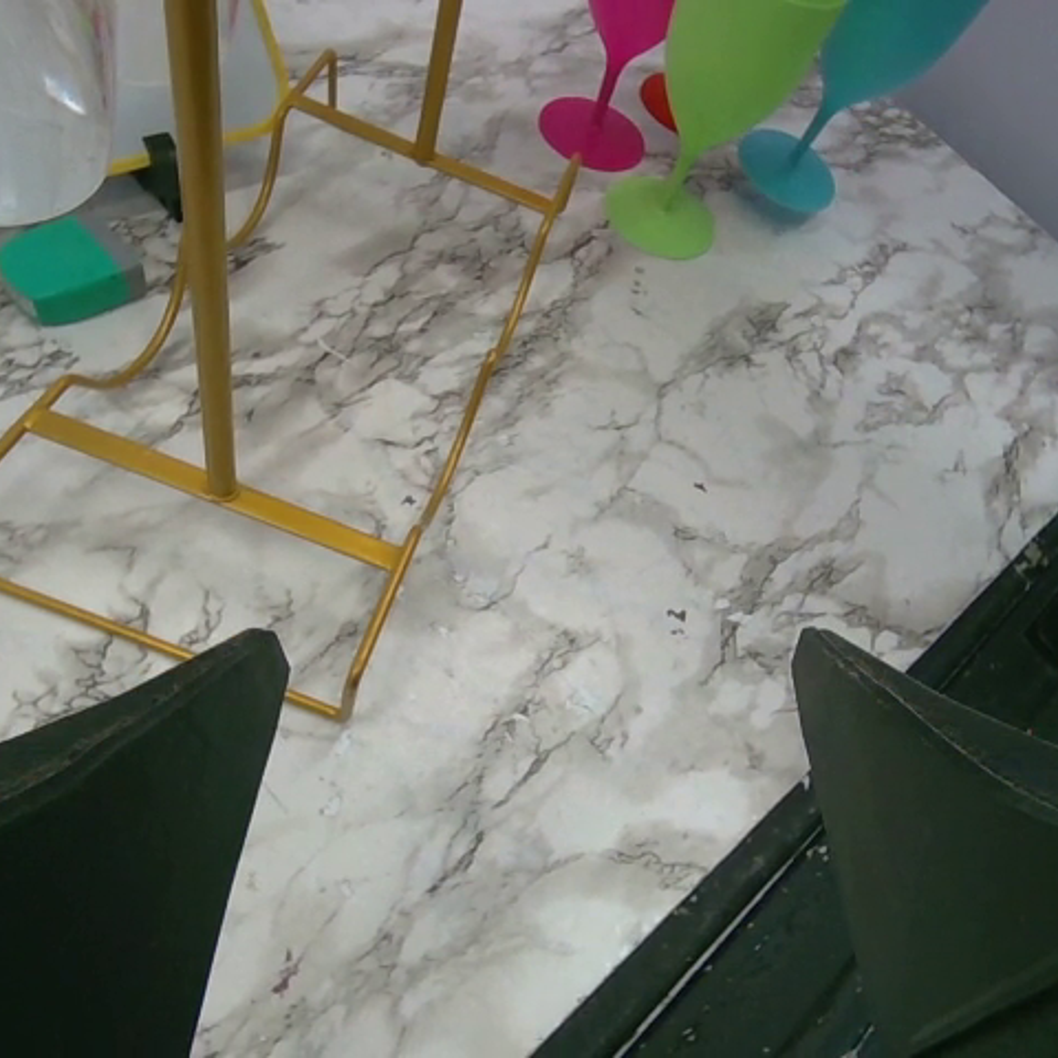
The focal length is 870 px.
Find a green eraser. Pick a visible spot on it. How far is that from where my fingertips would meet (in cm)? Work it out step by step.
Where the fingertips would meet: at (538, 649), depth ≈ 14.9 cm
Green eraser: at (67, 265), depth ≈ 39.1 cm
Forward = object depth − fingertip depth = 39.1 − 14.9 = 24.2 cm
Right of the fingertips ≈ -22.7 cm
Down from the fingertips ≈ -14.4 cm
Total distance = √(forward² + right² + down²) = √(24.2² + (-22.7)² + (-14.4)²) = 36.2 cm
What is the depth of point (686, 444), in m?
0.47
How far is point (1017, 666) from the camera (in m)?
0.46
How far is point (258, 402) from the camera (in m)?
0.41
